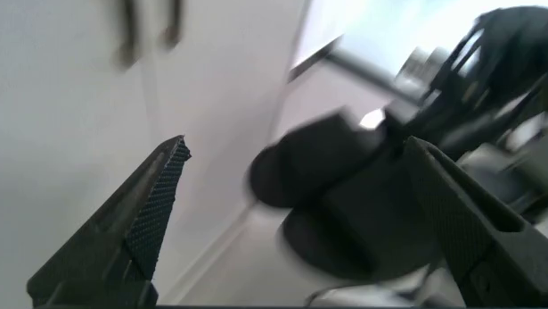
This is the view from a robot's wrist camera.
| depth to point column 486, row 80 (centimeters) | 25 |
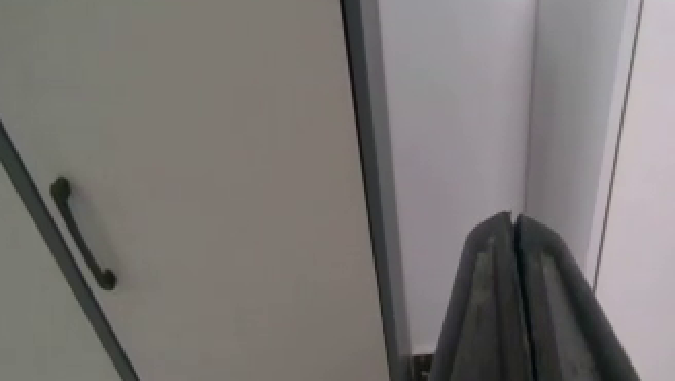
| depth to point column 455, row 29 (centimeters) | 73 |
